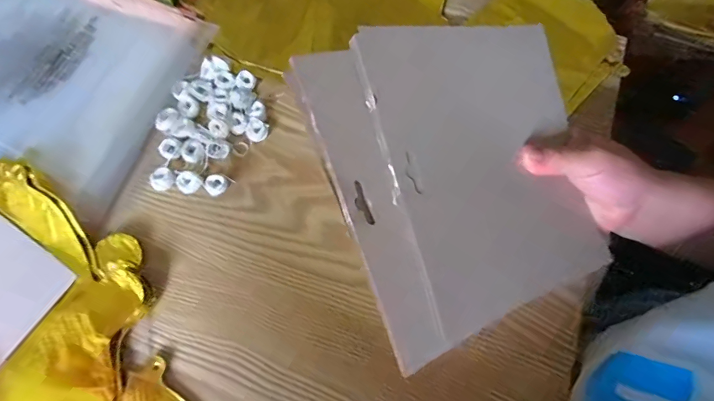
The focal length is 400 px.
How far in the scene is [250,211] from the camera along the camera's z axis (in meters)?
0.369

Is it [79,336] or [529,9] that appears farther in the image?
[529,9]

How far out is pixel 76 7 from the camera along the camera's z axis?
418mm

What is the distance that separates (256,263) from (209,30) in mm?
246

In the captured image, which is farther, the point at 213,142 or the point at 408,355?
the point at 213,142

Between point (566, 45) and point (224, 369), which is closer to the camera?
point (224, 369)

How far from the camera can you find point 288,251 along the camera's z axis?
0.356 meters

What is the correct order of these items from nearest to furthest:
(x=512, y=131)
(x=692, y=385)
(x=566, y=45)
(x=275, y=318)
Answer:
(x=692, y=385) < (x=512, y=131) < (x=275, y=318) < (x=566, y=45)

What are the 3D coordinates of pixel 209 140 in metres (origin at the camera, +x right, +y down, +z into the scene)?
(-0.141, -0.057, 0.382)

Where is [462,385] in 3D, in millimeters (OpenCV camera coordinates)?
(85, 150, 324)

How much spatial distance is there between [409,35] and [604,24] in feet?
0.936

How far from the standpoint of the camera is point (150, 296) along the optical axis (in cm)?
34.0

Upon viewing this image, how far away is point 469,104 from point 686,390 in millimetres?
216

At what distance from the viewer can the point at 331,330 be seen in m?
0.337

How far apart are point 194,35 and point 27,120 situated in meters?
0.177

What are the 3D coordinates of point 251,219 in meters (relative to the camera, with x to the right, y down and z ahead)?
(-0.097, 0.017, 0.366)

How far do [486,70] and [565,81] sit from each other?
0.176 meters

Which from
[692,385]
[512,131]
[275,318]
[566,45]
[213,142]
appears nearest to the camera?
[692,385]

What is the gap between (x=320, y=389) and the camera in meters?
0.323

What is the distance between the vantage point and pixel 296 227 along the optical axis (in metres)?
0.361

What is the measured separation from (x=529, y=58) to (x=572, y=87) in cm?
14.5

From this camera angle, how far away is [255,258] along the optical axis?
1.166 ft

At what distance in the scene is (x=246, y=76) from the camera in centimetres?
40.1
